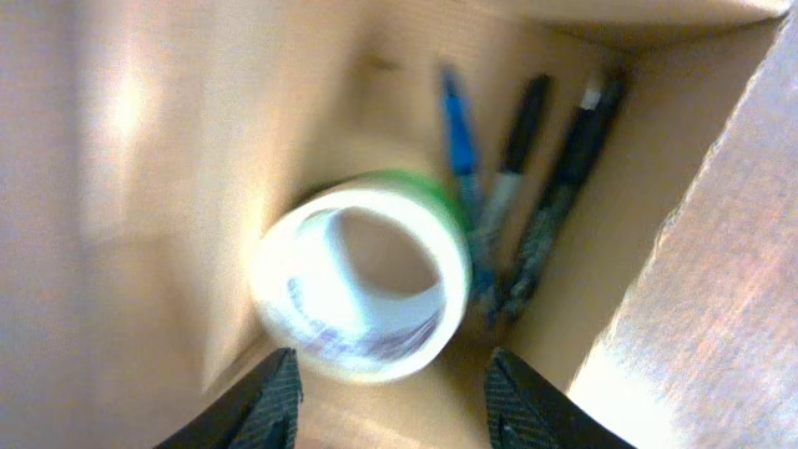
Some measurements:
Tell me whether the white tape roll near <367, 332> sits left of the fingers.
Yes

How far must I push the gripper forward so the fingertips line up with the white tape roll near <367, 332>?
10.4 cm

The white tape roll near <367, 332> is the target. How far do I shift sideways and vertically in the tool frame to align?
Left by 1.8 cm, down by 7.9 cm

